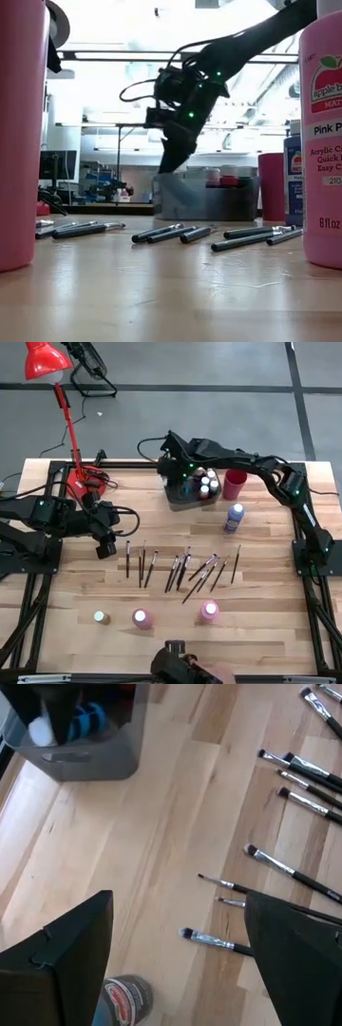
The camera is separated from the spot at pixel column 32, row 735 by 30.1 centimeters.
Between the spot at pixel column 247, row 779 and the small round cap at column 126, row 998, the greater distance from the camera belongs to the spot at pixel column 247, row 779.
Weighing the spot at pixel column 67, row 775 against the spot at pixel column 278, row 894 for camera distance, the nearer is the spot at pixel column 278, row 894.
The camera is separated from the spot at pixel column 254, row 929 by 9.9 centimeters.
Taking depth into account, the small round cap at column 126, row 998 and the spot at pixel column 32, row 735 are 26.2 centimeters apart.
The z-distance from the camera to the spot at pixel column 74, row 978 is 6.8 centimeters.
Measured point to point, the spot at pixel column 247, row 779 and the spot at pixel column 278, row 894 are 13.2 centimeters apart.
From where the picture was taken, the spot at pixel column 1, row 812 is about 39.1 centimeters away.
